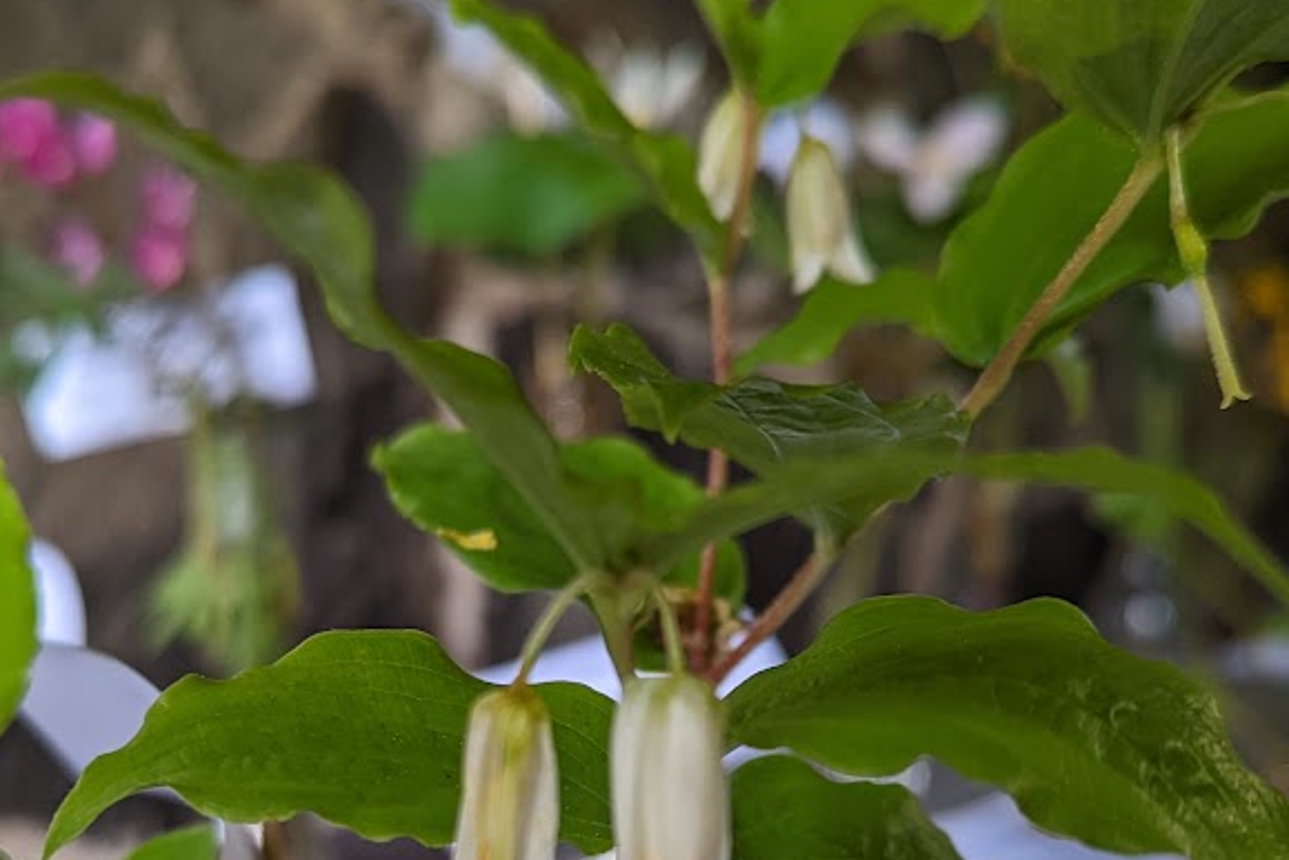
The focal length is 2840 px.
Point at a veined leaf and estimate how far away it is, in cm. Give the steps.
Position in the image: (341, 745)
Opposite edges: (83, 772), (607, 736)
Span in the image = √((607 − 83)² + (772 − 736)²) = 525 px
Actual span ≈ 4.3 cm
Depth = focal length × actual span ÷ span in the image = 2840 × 4.3 ÷ 525 = 23.3 cm
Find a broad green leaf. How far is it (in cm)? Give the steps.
Position in the image: (343, 283)
Opposite edges: (32, 74), (592, 554)
Span in the image = √((592 − 32)² + (554 − 74)²) = 738 px
Actual span ≈ 5.4 cm
Depth = focal length × actual span ÷ span in the image = 2840 × 5.4 ÷ 738 = 20.8 cm
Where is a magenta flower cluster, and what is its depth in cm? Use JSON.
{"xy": [43, 167], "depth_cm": 57.7}
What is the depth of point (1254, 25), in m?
0.226
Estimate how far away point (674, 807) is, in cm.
21.9
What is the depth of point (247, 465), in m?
0.535
